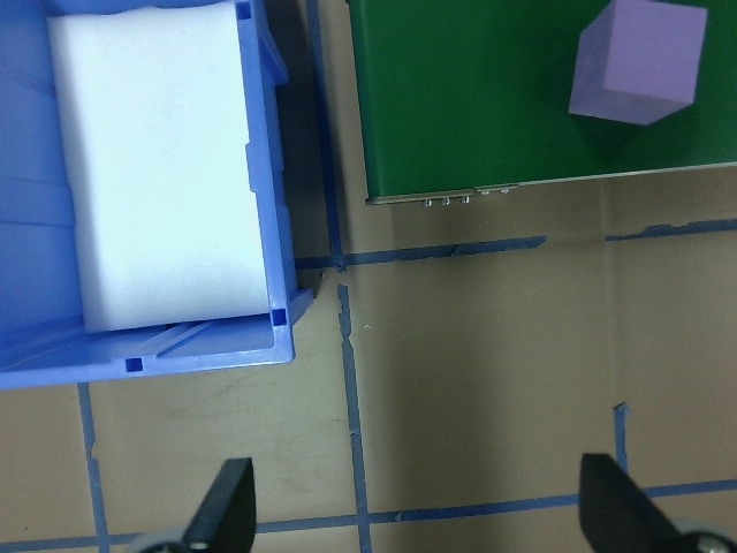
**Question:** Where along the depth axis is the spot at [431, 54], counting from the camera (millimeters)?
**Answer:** roughly 391 mm

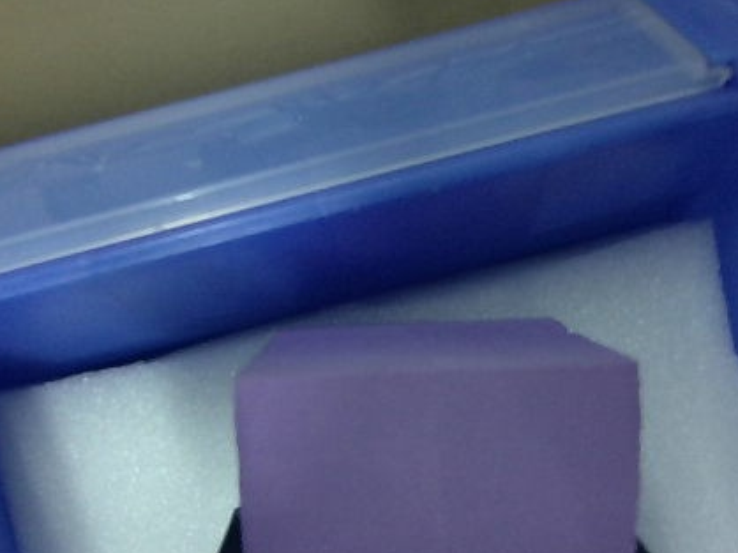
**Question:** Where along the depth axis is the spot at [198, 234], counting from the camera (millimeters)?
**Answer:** roughly 149 mm

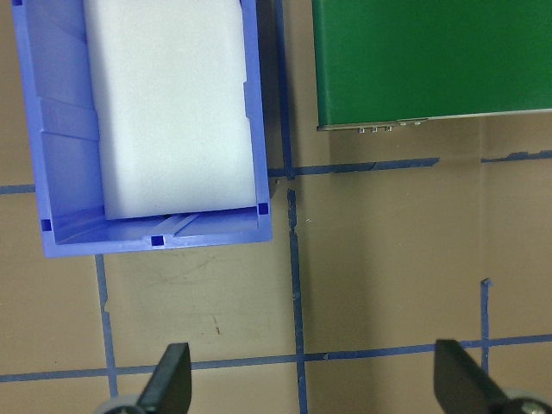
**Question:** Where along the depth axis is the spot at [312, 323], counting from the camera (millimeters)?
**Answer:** roughly 505 mm

